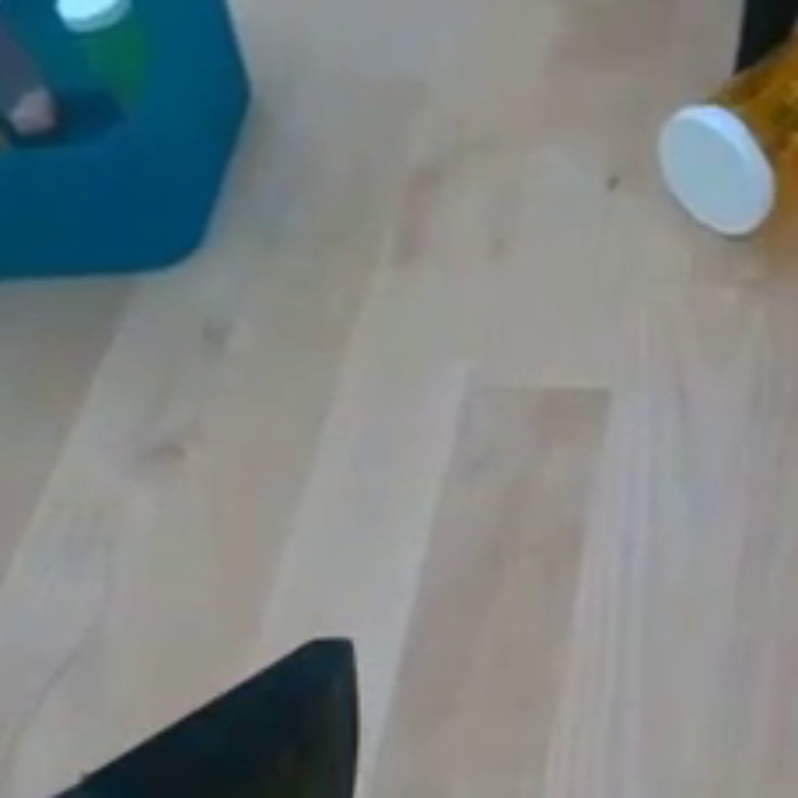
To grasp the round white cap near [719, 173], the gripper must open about 4.4cm.
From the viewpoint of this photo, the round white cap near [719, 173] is 36.7cm away.
